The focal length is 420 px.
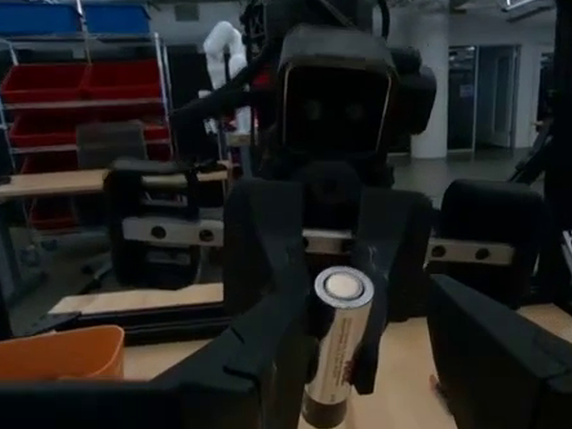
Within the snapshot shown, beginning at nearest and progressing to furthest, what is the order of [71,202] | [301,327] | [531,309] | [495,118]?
1. [301,327]
2. [531,309]
3. [71,202]
4. [495,118]

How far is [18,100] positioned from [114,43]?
84.1 centimetres

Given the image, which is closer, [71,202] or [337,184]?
[337,184]

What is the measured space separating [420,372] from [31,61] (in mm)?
4011

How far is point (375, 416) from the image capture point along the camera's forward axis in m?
0.390

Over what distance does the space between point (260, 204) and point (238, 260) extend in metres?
0.025

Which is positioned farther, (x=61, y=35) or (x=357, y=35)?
(x=61, y=35)

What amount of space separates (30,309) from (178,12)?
336.7 cm

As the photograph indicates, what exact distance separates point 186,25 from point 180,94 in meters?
1.510

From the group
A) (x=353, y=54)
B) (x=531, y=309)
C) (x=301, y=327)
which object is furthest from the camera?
(x=531, y=309)

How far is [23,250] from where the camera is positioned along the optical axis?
10.802 feet

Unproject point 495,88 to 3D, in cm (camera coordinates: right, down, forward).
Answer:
(263.5, -159.0, 504.1)

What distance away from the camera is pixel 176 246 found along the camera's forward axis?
0.655ft

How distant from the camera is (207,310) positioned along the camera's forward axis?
0.610 m

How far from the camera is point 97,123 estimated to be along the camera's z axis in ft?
10.587

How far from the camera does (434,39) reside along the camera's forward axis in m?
5.117

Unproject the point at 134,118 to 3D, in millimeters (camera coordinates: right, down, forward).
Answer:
(-1182, -759, 3435)

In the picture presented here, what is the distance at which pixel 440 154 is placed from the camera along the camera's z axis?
5080mm

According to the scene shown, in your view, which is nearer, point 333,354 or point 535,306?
point 333,354

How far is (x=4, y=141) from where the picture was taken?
346.8cm

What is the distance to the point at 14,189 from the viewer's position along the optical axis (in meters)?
2.615

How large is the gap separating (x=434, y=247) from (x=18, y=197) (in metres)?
2.845

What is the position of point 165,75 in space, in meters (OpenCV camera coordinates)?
(-0.937, -1.094, 3.412)
